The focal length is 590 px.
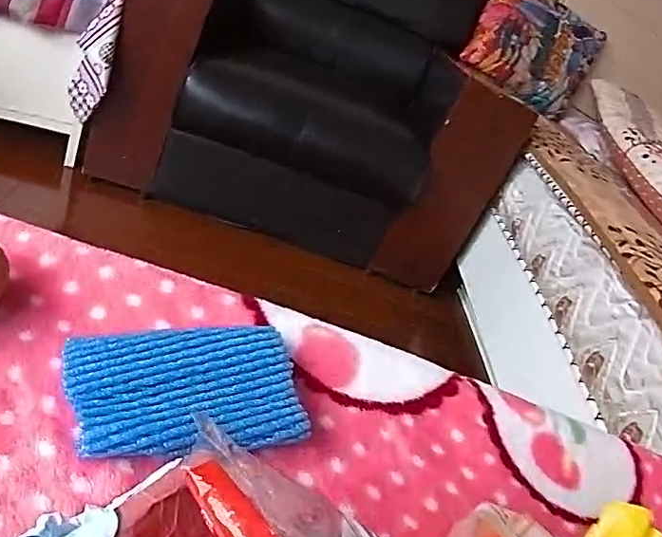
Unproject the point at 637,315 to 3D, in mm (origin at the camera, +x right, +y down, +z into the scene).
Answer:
(437, 46, 755)

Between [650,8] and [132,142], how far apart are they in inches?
63.55

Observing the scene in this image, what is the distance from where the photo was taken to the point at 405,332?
127.3 cm

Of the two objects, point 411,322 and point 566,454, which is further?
point 411,322

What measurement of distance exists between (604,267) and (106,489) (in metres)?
0.87

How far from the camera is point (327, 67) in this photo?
1522mm

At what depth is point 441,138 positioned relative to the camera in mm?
1234

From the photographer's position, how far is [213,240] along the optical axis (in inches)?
50.56

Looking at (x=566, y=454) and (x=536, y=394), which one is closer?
(x=566, y=454)

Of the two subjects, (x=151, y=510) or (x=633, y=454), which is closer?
(x=151, y=510)

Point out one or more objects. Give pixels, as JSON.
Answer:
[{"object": "blue foam net", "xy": [179, 385]}]

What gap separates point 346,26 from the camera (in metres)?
1.51

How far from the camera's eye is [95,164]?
1.28 meters

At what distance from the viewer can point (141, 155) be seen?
49.34 inches

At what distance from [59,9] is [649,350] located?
49.97 inches

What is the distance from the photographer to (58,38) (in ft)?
3.75

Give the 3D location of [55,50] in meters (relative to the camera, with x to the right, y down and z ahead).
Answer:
(-0.597, -0.527, 1.157)

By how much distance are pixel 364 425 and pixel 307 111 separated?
106.0 centimetres
